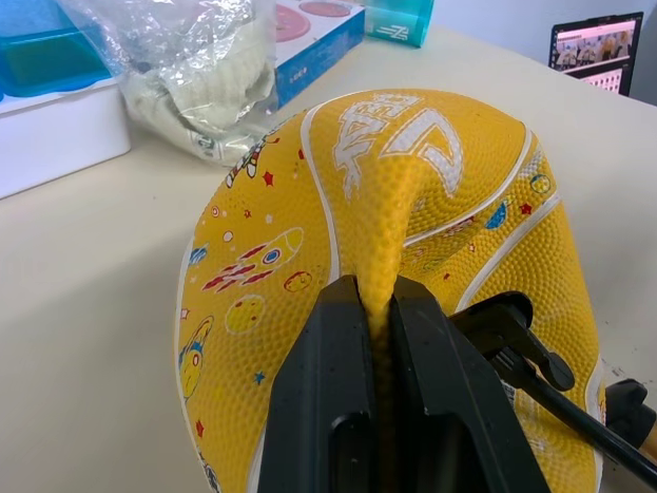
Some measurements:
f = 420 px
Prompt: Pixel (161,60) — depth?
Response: roughly 27.7 centimeters

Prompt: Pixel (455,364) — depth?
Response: roughly 6.5 centimeters

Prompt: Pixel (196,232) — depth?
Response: roughly 16.7 centimeters

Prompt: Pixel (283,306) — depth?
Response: roughly 11.5 centimeters

